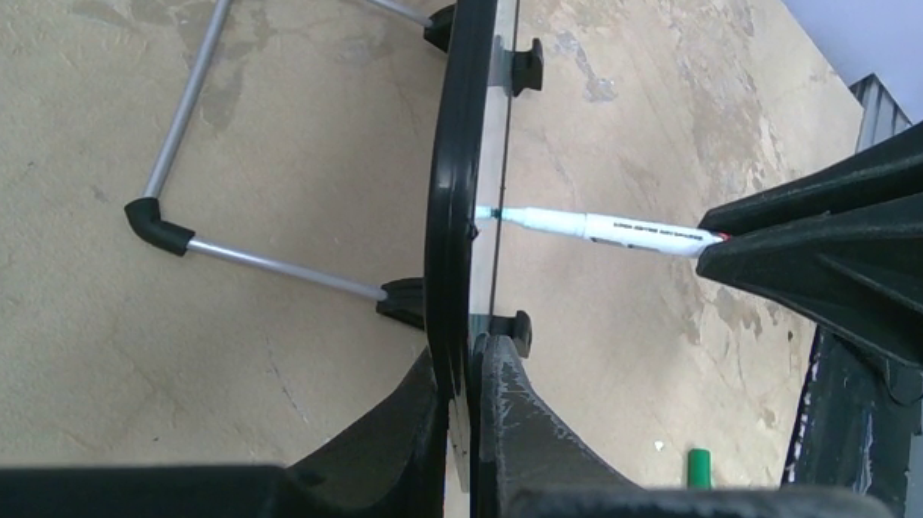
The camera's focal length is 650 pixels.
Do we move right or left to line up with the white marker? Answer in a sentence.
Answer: Relative to my fingers, the white marker is on my right.
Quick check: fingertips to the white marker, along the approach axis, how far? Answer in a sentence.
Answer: Along the gripper's pointing direction, the white marker lies ahead of the fingertips by 7.2 cm.
